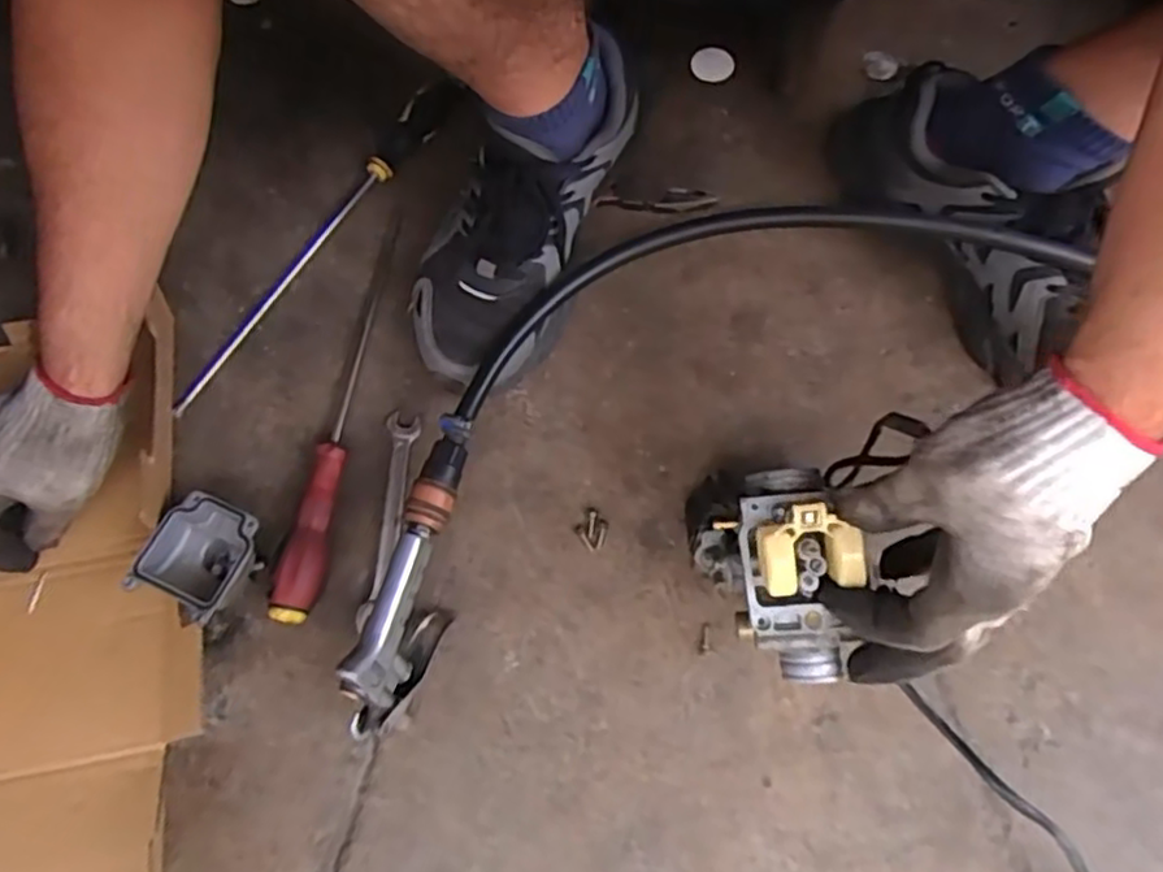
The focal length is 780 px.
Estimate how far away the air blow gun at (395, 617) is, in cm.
46.6
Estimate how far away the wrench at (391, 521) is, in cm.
51.1
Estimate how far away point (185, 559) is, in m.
0.46
